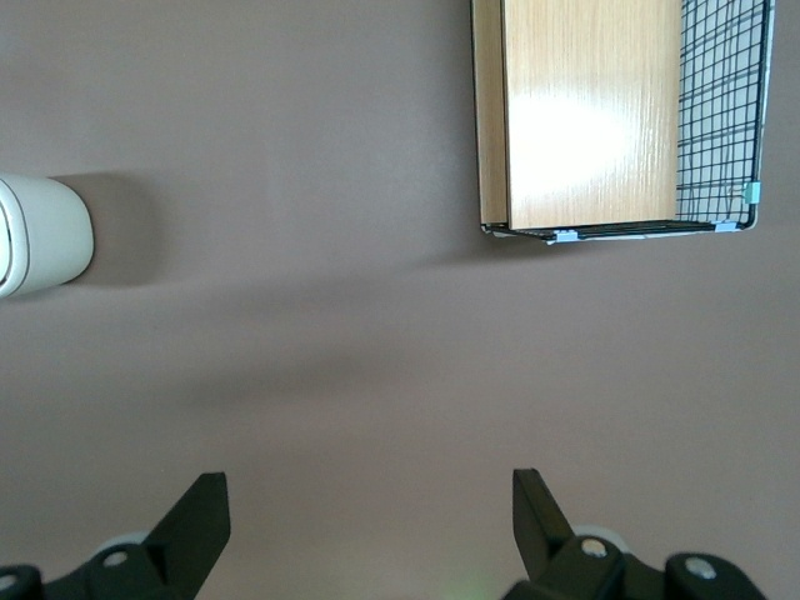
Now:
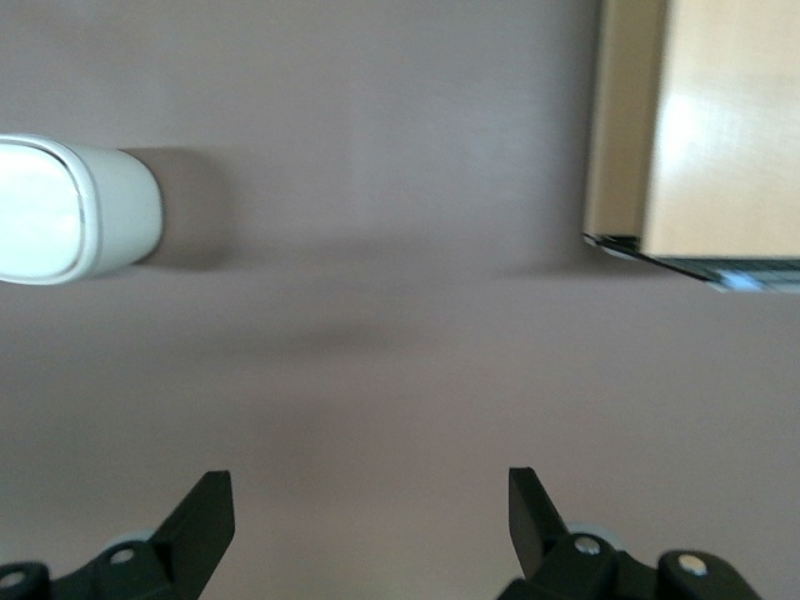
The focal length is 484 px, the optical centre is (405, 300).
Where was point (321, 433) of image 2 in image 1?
[263, 429]
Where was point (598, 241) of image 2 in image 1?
[490, 228]
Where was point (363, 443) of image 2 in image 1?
[302, 435]
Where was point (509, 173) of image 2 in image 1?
[409, 175]
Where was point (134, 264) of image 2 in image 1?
[66, 283]
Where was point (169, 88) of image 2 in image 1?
[92, 119]
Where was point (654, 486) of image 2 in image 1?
[573, 449]
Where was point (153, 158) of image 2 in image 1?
[81, 183]
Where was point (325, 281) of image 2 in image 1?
[253, 286]
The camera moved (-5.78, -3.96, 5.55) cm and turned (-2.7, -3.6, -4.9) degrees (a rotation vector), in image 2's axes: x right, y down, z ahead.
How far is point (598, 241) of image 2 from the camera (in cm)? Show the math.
Match in image 1: (490, 228)
Lens distortion: small
With the camera's turn undone = (490, 228) rotated by (2.7, 3.6, 4.9) degrees = (530, 212)
Shift in x = 530 - 598 = -68 px
Pixels from centre = 530 - 405 = 125 px
Depth = (focal length * move right - pixels from centre * move ahead) / shift = (484 * (-5.78) - 125 * 5.55) / (-68) = (-2797.52 - 693.75) / (-68) = -3491.27 / (-68) = 51.3 cm
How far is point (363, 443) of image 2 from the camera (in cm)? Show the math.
Match in image 1: (302, 435)
Lens distortion: small
With the camera's turn undone = (302, 435) rotated by (2.7, 3.6, 4.9) degrees = (324, 402)
Shift in y = 402 - 443 = -41 px
Pixels from centre = 402 - 300 = 102 px
Depth = (focal length * move down - pixels from centre * move ahead) / shift = (484 * (-3.96) - 102 * 5.55) / (-41) = (-1916.64 - 566.1) / (-41) = -2482.74 / (-41) = 60.6 cm
